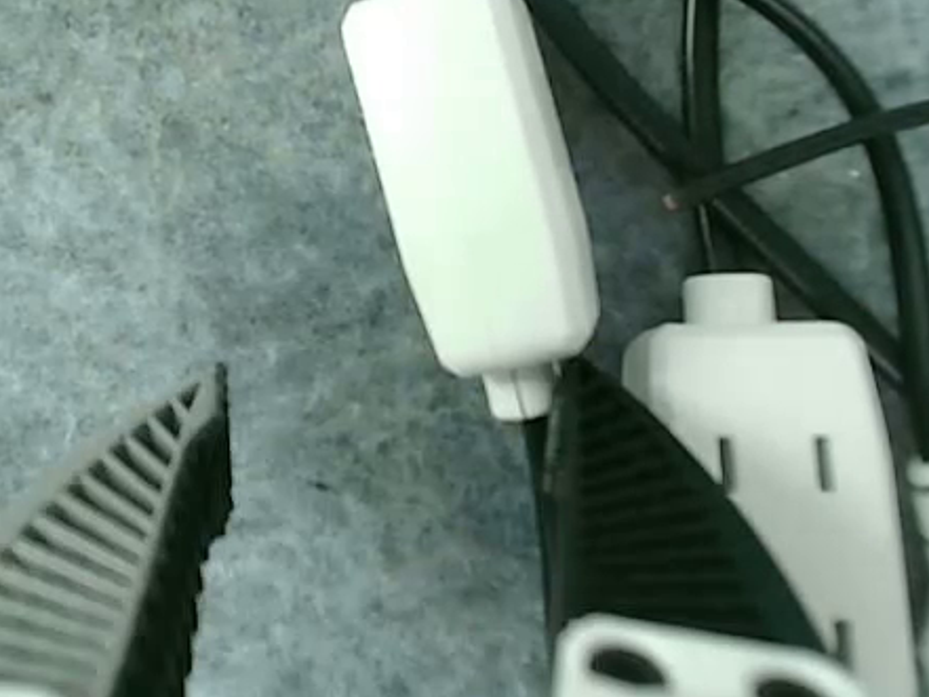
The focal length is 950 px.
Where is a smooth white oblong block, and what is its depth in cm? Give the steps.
Position in the image: (470, 169)
Edges: (389, 221), (572, 172)
Apparent size = √((572 − 389)² + (221 − 172)²) = 189 px
Real size ≈ 2.4 cm
Distance from the camera = focal length × real size / apparent size = 950 × 2.4 / 189 = 12.1 cm
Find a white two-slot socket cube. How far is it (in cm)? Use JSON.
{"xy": [776, 441], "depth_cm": 12.1}
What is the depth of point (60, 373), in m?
0.146
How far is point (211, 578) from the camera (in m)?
0.143
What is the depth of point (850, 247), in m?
0.139
